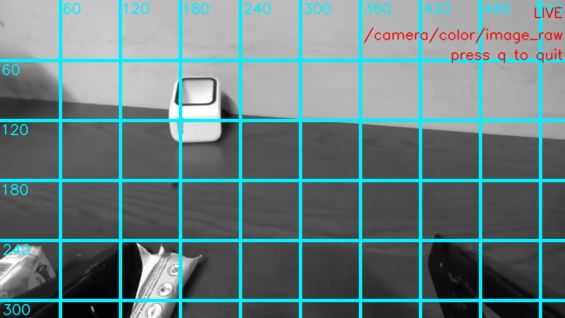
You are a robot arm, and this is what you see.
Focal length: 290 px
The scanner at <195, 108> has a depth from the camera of 48 centimeters.
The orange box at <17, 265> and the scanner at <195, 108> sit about 31 centimeters from each other.
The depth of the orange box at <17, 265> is 22 centimeters.
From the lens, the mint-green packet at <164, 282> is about 24 centimeters away.
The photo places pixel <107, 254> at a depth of 8 centimeters.
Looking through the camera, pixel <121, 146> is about 49 centimeters away.
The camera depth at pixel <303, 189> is 40 centimeters.
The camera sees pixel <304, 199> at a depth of 38 centimeters.
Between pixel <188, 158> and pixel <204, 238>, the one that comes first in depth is pixel <204, 238>.
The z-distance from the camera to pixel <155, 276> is 24 centimeters.
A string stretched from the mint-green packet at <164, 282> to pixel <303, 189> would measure 21 centimeters.
